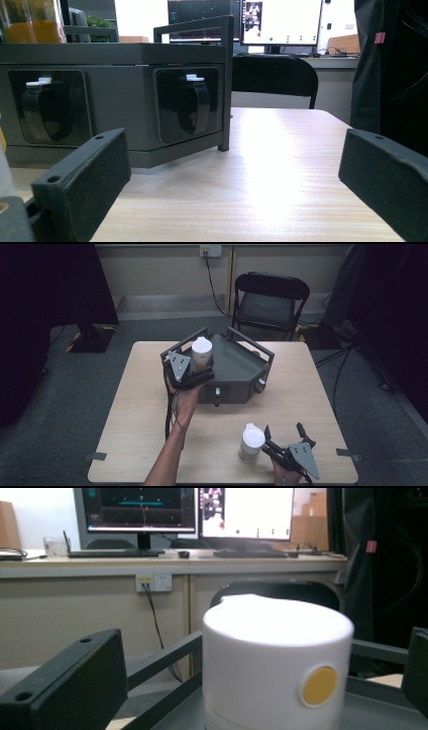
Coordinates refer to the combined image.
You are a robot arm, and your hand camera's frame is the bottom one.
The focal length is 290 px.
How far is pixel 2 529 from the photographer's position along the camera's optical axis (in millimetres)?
3035

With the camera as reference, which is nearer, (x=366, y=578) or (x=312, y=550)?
(x=366, y=578)

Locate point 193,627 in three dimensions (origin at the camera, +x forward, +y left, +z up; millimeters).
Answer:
(1569, 107, -101)

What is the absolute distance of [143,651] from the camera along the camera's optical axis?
153.6 cm

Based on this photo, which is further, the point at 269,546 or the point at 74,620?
the point at 269,546

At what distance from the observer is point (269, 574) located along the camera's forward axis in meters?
1.61

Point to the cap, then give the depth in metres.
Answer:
(278, 679), 0.103 metres

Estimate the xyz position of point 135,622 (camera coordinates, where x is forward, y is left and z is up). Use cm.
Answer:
(148.6, 39.4, -6.8)

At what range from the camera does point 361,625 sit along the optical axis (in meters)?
1.44

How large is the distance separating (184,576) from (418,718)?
1303 millimetres

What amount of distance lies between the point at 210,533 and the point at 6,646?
3.902 feet

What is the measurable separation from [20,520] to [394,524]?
11.665 feet

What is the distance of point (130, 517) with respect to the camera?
66.11 inches

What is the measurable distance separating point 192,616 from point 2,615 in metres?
0.84

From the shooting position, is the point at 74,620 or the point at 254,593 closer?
the point at 254,593

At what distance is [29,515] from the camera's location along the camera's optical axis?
3.27 m

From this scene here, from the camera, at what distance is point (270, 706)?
105 mm

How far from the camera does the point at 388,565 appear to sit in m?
1.37
